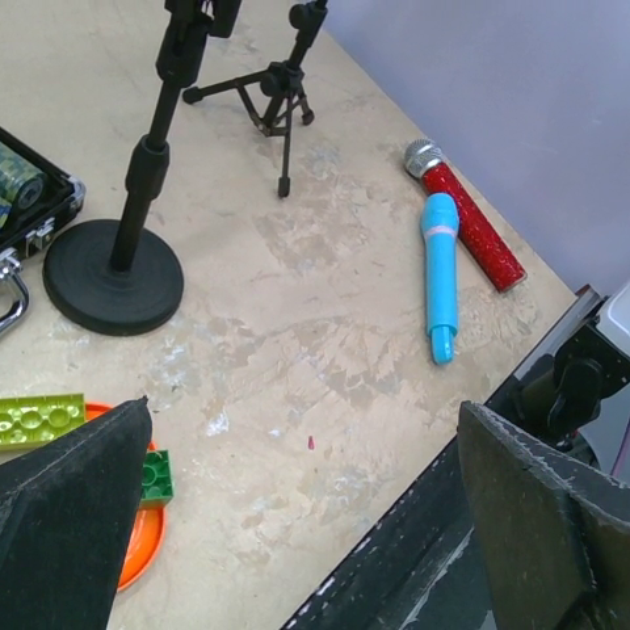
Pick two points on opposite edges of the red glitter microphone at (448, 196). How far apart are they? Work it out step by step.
True span ≈ 23.1 cm
Endpoints: (411, 143), (512, 285)
Span in pixels = sqrt((512 - 411)^2 + (285 - 143)^2) = 174 px
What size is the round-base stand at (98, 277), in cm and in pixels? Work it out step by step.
True span ≈ 10.7 cm
Endpoints: (43, 277), (183, 277)
Span in pixels = 183 - 43 = 140 px
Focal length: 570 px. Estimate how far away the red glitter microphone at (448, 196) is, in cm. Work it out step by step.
Depth = focal length * true span / span in pixels = 570 * 23.1 / 174 = 75.7 cm
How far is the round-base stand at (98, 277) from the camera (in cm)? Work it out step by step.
Depth = focal length * true span / span in pixels = 570 * 10.7 / 140 = 43.6 cm
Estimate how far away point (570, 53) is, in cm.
71.0
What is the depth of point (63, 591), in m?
0.097
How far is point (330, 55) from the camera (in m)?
0.845
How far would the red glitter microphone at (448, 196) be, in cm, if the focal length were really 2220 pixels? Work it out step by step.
Depth = focal length * true span / span in pixels = 2220 * 23.1 / 174 = 294.7 cm
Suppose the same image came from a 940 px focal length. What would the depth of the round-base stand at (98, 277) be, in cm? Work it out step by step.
Depth = focal length * true span / span in pixels = 940 * 10.7 / 140 = 71.8 cm
